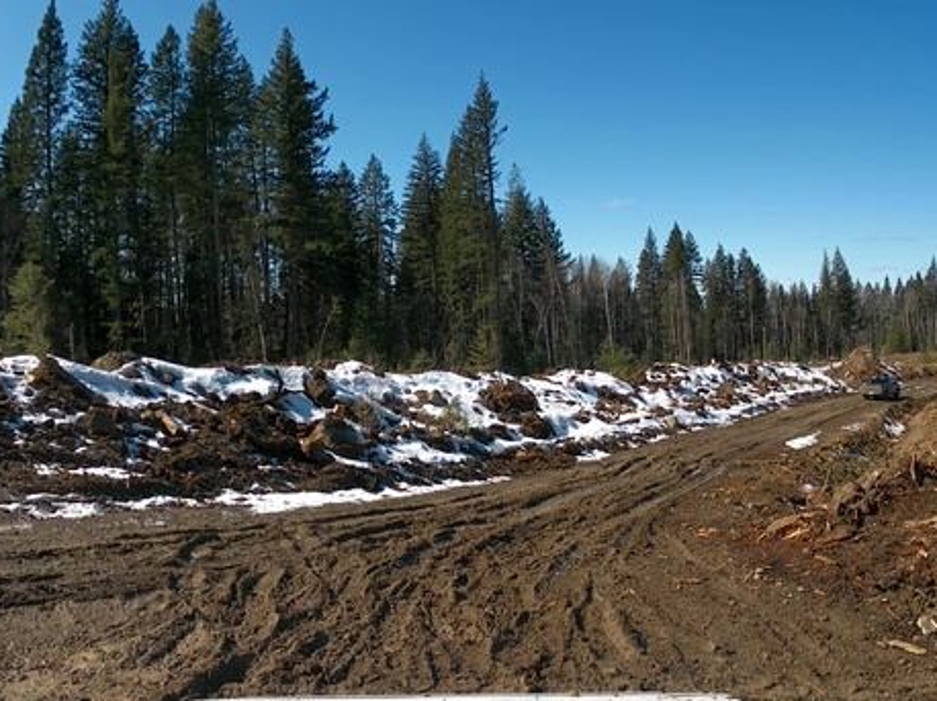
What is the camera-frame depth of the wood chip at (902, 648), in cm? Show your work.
Opposite edges: (881, 640), (926, 653)
Physical span parallel to the image plane ≈ 30.3 cm
Span in pixels = √((926 - 881)² + (653 - 640)²) = 47 px
Focal length ≈ 930 px
Depth = focal length × physical span / span in pixels = 930 × 30.3 / 47 = 599.6 cm
